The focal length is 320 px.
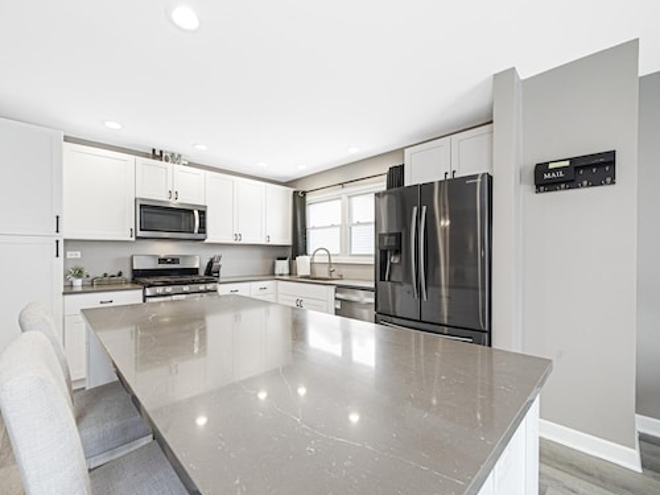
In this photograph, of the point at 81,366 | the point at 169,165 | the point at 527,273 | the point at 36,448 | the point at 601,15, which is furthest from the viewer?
the point at 169,165

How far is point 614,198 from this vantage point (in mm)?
2030

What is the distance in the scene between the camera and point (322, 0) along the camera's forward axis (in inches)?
63.0

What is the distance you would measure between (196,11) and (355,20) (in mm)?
836

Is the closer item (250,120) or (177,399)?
(177,399)

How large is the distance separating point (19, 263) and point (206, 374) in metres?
2.76

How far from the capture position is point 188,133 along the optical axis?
3.20 metres

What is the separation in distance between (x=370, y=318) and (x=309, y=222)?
7.23ft

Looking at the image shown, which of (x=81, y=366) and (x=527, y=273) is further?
(x=81, y=366)

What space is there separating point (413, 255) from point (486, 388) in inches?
73.2

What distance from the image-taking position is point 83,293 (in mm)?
2794

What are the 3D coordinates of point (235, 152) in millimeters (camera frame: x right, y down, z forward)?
(-1150, -1138, 3788)

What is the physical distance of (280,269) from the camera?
4.91 metres

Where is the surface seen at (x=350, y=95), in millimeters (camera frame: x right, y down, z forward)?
(151, -1190, 2530)

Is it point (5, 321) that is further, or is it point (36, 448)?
point (5, 321)

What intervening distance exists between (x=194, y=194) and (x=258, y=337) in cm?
312

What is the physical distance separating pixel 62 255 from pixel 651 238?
15.3 ft

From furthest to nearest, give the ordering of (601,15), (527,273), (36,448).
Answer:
(527,273) → (601,15) → (36,448)

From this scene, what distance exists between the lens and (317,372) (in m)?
0.92

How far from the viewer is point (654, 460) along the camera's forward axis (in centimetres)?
200

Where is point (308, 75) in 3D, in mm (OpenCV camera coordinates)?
(-162, -1203, 2251)

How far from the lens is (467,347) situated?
1.24 metres

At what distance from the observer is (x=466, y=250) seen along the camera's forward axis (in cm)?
240
